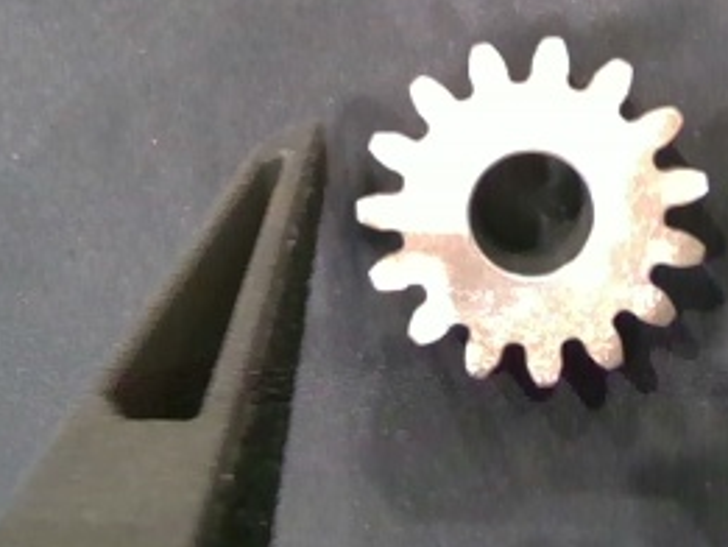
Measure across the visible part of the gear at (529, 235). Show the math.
Real size ≈ 3.9 cm
Edge pixels: (513, 344), (560, 41)
Size in pixels = √((560 - 513)² + (344 - 41)²) = 307 px
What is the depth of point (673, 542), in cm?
14.0
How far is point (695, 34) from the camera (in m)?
0.133
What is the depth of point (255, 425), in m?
0.080
